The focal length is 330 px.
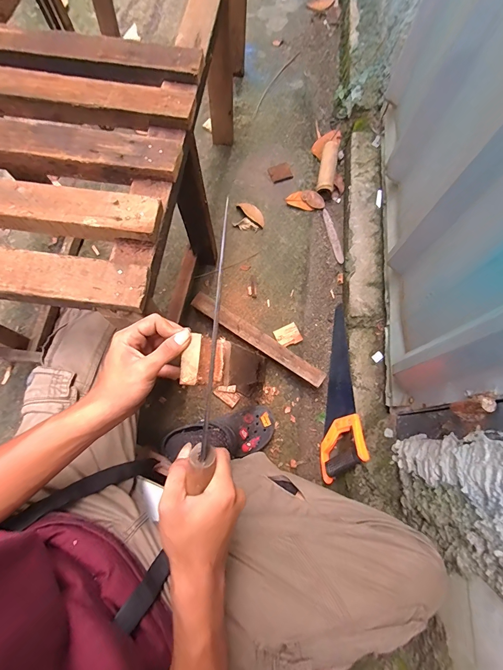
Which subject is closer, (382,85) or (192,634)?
(192,634)

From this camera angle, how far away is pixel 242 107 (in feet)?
3.600

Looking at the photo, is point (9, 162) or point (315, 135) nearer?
point (9, 162)

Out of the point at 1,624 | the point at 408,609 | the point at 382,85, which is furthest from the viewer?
the point at 382,85

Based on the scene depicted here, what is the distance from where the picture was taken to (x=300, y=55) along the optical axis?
1.201 metres

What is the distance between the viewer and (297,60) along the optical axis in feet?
3.905

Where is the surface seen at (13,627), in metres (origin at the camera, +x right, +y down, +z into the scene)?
(-0.175, 0.215, 0.241)

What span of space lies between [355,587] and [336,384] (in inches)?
17.61

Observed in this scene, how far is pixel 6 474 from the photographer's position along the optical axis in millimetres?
325

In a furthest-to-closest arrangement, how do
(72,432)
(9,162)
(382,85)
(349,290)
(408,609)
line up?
(382,85)
(349,290)
(9,162)
(408,609)
(72,432)

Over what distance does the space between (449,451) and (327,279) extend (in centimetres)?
54.5

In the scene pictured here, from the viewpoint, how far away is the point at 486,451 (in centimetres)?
44.3

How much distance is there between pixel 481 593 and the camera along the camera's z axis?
43.9cm

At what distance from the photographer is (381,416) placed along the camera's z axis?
0.741m

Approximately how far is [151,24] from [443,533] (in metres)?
1.763

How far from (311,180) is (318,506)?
0.907m

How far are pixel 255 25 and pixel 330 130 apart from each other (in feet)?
1.718

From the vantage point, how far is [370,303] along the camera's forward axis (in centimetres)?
83.1

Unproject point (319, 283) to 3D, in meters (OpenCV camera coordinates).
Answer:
(0.192, -0.145, 0.924)

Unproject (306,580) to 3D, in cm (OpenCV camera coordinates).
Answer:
(7.3, 32.4, 43.3)

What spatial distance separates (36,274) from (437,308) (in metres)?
0.627

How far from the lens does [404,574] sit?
1.426 ft

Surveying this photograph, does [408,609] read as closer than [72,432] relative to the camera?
No
